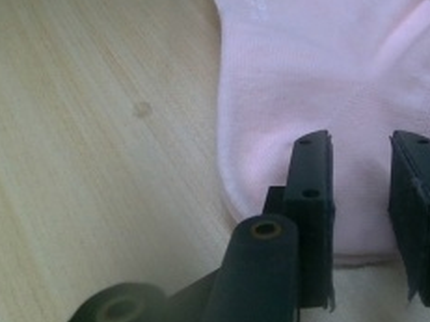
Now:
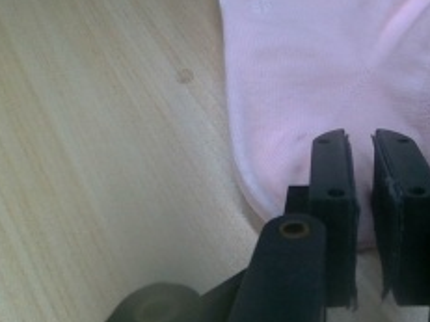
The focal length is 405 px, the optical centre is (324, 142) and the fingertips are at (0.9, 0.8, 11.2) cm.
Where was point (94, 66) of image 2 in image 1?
[42, 98]
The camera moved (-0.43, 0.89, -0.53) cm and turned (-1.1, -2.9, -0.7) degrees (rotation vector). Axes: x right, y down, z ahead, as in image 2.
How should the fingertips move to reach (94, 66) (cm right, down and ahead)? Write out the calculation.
In image 1: (42, 98)
Lens distortion: small
Without the rotation = (42, 98) rotated by (1.1, 2.9, 0.7) degrees = (71, 88)
Disparity in x = 71 - 94 = -23 px
Pixels from centre = 71 - 324 = -253 px
Depth = (focal length * move right - pixels from centre * move ahead) / disparity = (405 * (-0.43) - (-253) * (-0.53)) / (-23) = (-174.15 - 134.09) / (-23) = -308.24 / (-23) = 13.4 cm
Right of the camera = (x - centre x) * depth / focal length = (94 - 324) * 13.4 / 405 = -7.6 cm
Down from the camera = (y - centre y) * depth / focal length = (66 - 142) * 13.4 / 405 = -2.5 cm
Offset = (right, down, depth) - fingertips = (-7.6, -2.5, 13.4) - (0.9, 0.8, 11.2) = (-8.5, -3.3, 2.2) cm
Would the fingertips close on that exact spot? no
